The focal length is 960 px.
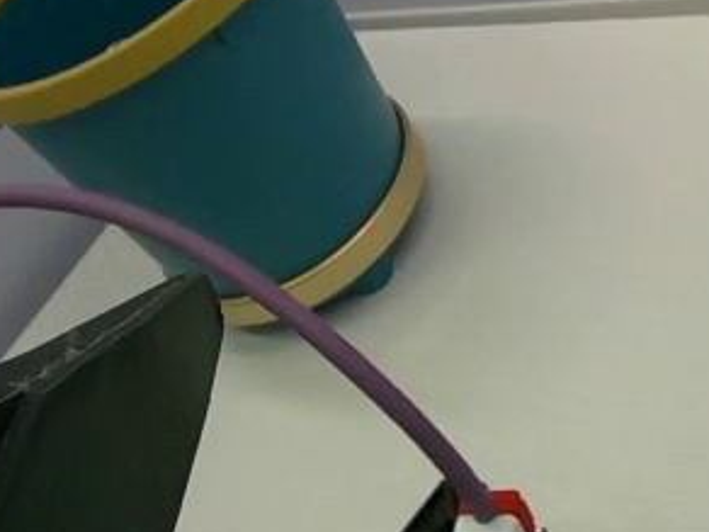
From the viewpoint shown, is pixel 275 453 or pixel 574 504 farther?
pixel 275 453

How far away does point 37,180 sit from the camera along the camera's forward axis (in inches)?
37.55

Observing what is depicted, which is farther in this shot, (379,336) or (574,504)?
(379,336)

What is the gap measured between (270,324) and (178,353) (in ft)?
2.028

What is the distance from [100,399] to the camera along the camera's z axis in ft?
0.378

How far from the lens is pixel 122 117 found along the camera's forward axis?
0.570 m

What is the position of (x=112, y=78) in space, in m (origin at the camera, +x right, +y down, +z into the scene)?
(-0.130, -0.103, 0.545)

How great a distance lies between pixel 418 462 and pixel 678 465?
0.162 m

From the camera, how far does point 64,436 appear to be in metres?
0.107

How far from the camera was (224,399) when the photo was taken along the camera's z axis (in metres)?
0.725

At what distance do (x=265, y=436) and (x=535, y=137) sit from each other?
0.300 m

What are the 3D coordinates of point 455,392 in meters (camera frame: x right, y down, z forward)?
(0.066, 0.080, 0.625)

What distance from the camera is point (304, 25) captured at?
1.945 ft

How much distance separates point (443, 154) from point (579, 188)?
5.52 inches

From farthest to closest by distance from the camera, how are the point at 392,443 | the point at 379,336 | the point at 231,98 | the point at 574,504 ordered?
the point at 379,336
the point at 392,443
the point at 231,98
the point at 574,504

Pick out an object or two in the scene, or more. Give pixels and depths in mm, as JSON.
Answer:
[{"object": "bin", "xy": [197, 110], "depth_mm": 575}]

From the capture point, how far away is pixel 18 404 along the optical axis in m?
0.101

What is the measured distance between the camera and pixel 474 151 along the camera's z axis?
77.0 cm
